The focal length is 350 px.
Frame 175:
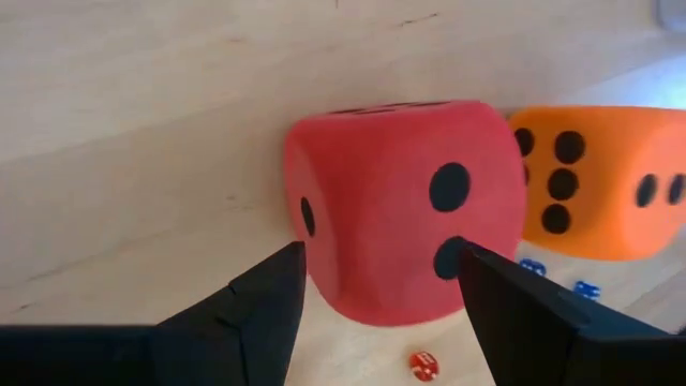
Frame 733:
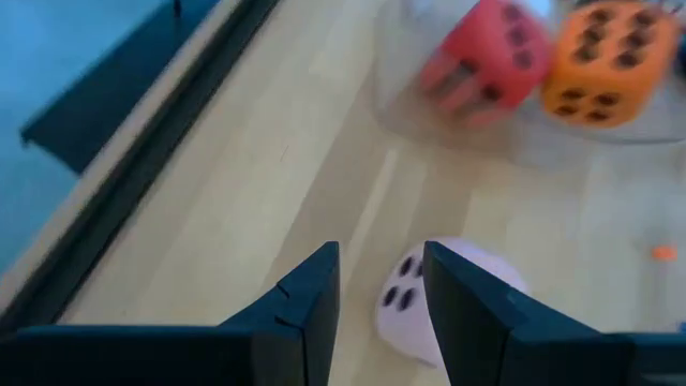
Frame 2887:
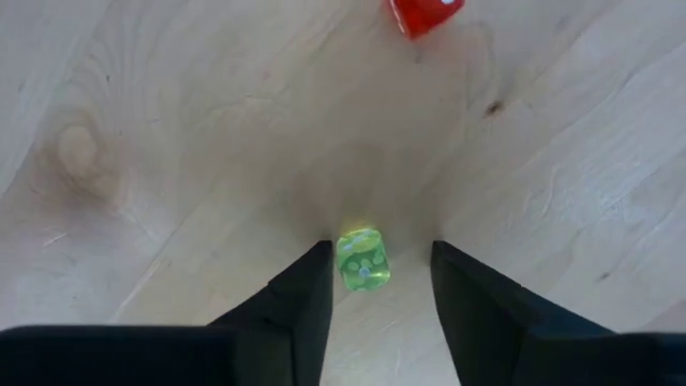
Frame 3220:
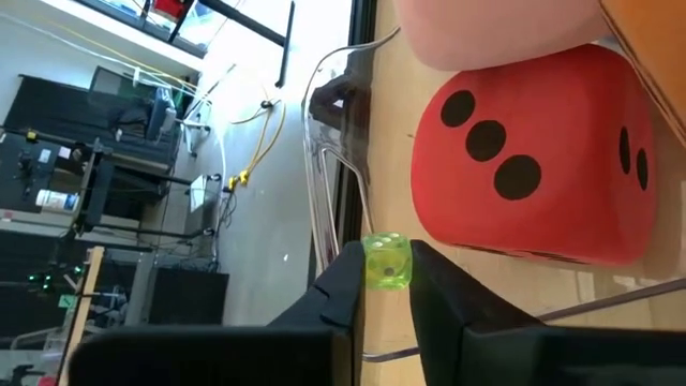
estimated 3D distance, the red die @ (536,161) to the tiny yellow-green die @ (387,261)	6.9 cm
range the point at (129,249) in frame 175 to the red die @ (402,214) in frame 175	13.7 cm
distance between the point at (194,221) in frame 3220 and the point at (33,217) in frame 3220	108.2 cm
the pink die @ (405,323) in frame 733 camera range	23.5 cm
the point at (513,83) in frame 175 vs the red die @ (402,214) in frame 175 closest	The red die @ (402,214) in frame 175
